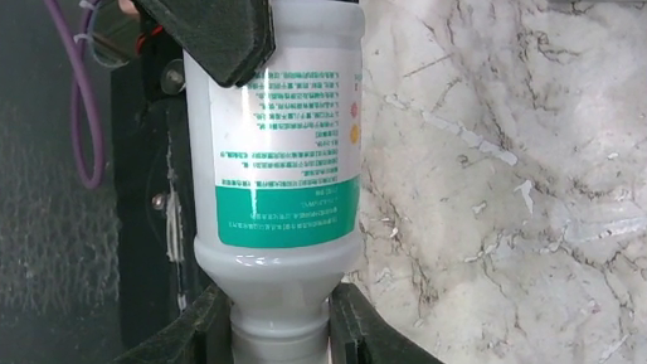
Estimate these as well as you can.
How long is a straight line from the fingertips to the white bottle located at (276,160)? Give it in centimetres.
5.3 centimetres, roughly.

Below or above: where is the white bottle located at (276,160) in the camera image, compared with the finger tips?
In the camera image, the white bottle located at (276,160) is above the finger tips.

